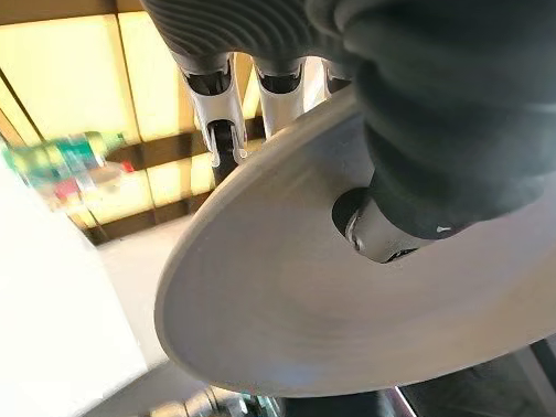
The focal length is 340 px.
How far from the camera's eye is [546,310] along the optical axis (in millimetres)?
191

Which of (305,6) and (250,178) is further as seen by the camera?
(250,178)

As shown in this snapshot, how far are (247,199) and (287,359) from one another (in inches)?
4.63

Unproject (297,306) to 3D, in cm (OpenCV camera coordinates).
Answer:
(1.0, 5.1, 17.7)

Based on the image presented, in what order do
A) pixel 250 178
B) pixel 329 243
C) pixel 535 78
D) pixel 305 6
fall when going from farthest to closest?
pixel 329 243 > pixel 250 178 > pixel 305 6 > pixel 535 78

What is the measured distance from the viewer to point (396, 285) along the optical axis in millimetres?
180

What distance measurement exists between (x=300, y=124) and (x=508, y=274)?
0.168 meters

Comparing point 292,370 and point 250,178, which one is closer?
point 250,178

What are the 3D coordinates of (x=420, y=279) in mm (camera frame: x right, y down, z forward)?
(78, 39, 181)

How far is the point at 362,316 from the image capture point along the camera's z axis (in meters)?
0.191

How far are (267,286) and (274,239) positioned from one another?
0.112 feet

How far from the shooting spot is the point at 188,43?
4.12 inches

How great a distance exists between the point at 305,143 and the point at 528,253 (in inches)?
6.33

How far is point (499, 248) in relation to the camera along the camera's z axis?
0.175 m

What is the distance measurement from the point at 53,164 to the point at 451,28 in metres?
0.912

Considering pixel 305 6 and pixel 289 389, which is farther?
pixel 289 389

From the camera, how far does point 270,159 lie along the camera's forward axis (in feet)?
0.309

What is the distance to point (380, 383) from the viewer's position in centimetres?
21.0

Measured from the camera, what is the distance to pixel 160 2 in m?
0.090

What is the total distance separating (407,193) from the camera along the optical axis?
0.231 feet

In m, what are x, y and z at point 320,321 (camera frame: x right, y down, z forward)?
(0.024, 0.063, 0.186)

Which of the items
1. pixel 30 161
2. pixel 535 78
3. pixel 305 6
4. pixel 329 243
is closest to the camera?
pixel 535 78

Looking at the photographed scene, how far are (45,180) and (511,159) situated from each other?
95.4 centimetres
